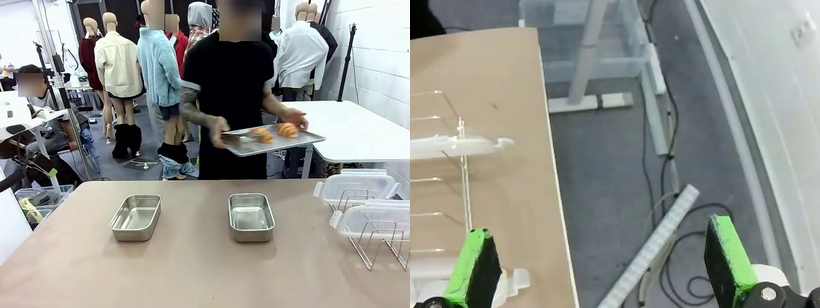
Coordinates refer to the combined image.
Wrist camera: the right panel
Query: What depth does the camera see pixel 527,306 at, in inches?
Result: About 16.9 inches.
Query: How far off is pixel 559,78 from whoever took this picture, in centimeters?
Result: About 162.2 centimeters.
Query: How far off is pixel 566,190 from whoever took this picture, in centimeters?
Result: About 145.6 centimeters.
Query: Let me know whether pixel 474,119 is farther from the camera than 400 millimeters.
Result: Yep.
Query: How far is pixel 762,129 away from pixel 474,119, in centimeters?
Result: About 137.6 centimeters.
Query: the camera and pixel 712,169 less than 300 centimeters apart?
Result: Yep.
